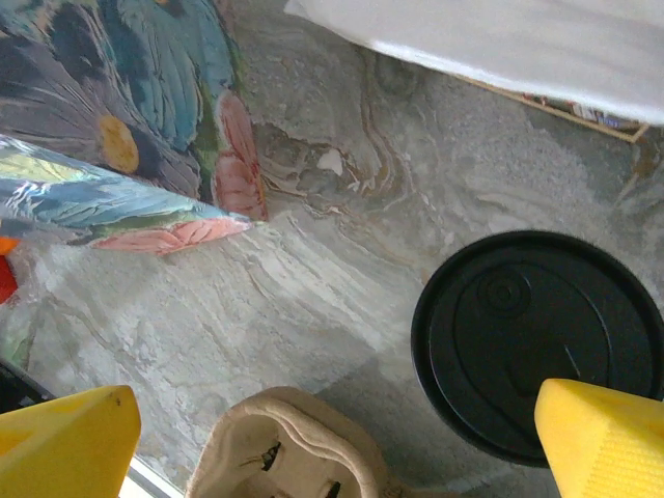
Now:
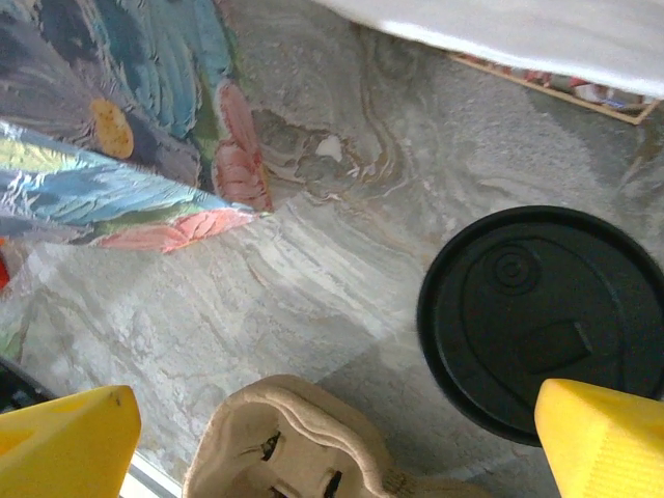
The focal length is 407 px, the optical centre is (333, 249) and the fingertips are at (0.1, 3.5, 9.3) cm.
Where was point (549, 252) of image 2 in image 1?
[540, 278]
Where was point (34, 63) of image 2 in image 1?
[47, 83]
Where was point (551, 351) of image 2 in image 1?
[541, 374]
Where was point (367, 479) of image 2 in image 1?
[365, 492]
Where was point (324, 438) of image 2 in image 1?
[322, 451]
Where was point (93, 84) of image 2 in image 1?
[101, 101]
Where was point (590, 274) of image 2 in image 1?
[581, 300]
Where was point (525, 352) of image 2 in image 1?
[515, 374]
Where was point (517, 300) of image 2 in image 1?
[508, 323]
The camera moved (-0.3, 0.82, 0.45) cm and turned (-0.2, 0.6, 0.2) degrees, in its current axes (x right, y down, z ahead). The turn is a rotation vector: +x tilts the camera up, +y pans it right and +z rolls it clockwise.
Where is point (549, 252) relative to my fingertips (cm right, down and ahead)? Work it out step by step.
Match in image 1: (540, 278)
Lens distortion: small
With the camera's turn undone = (540, 278) rotated by (0.2, -0.6, -0.2) degrees = (535, 276)
Parallax in y = 276 - 252 = 24 px
Pixels from centre = 276 - 249 = 27 px
Depth = (focal length × move down - pixels from centre × move ahead) / parallax = (407 × 0.82 - 27 × 0.45) / 24 = (333.74 - 12.15) / 24 = 321.59 / 24 = 13.4 cm
Right of the camera = (x - centre x) × depth / focal length = (549 - 333) × 13.4 / 407 = 7.1 cm
Down from the camera = (y - centre y) × depth / focal length = (252 - 249) × 13.4 / 407 = 0.1 cm
Offset = (right, down, depth) - fingertips = (7.1, 0.1, 13.4) - (0.1, 3.5, 9.3) = (7.0, -3.4, 4.1) cm
If I closed now, would that point be between the fingertips? no
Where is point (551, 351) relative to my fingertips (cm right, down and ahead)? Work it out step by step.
Match in image 1: (541, 374)
Lens distortion: small
With the camera's turn undone = (541, 374) rotated by (0.2, -0.6, -0.2) degrees = (536, 371)
Parallax in y = 371 - 351 = 20 px
Pixels from centre = 371 - 249 = 122 px
Depth = (focal length × move down - pixels from centre × move ahead) / parallax = (407 × 0.82 - 122 × 0.45) / 20 = (333.74 - 54.9) / 20 = 278.84 / 20 = 13.9 cm
Right of the camera = (x - centre x) × depth / focal length = (551 - 333) × 13.9 / 407 = 7.4 cm
Down from the camera = (y - centre y) × depth / focal length = (351 - 249) × 13.9 / 407 = 3.5 cm
Offset = (right, down, depth) - fingertips = (7.4, 3.5, 13.9) - (0.1, 3.5, 9.3) = (7.3, 0.0, 4.6) cm
If I closed now, would that point be between the fingertips? no
